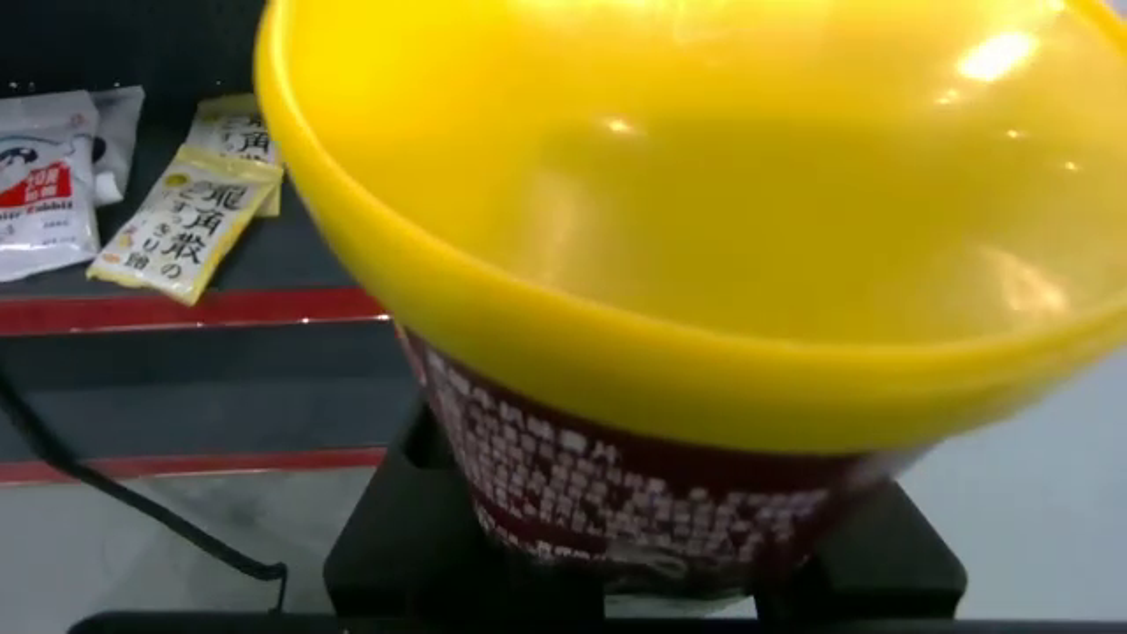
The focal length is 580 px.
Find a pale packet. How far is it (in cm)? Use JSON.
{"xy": [162, 254], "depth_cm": 60.9}
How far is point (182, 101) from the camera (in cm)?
75.1
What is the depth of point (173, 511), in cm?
99.7
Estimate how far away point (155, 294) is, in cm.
61.2
